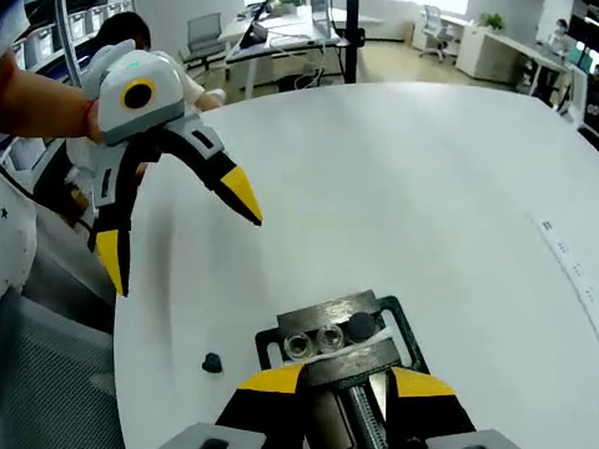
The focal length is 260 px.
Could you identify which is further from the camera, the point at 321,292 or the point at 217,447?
the point at 321,292

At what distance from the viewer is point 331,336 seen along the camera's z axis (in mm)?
176

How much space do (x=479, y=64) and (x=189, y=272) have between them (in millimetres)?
3684

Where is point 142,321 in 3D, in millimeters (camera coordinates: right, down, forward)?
(-180, 103, 245)

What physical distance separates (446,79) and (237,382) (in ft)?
10.693

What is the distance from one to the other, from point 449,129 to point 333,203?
302mm

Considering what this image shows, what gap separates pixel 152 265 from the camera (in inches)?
11.47

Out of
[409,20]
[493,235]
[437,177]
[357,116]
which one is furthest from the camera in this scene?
[409,20]

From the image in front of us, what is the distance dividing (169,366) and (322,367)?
0.523 feet

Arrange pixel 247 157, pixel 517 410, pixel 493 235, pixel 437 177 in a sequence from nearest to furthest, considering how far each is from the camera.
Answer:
pixel 517 410 → pixel 493 235 → pixel 437 177 → pixel 247 157

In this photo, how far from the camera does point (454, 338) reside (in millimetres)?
197

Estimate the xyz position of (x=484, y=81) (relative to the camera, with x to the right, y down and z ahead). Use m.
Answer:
(2.285, -1.927, 2.426)

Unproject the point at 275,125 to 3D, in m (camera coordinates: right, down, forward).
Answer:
(-0.048, -0.179, 0.454)

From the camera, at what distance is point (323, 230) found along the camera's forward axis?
0.294 metres

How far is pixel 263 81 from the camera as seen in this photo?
221.0 centimetres

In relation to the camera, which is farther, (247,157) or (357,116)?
(357,116)

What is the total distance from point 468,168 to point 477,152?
64 millimetres

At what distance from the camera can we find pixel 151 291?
26.8 centimetres

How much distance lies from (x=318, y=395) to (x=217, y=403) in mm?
98

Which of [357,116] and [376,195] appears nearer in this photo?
[376,195]

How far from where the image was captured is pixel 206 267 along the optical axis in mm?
280

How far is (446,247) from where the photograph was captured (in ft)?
0.854

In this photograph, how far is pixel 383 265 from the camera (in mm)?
258
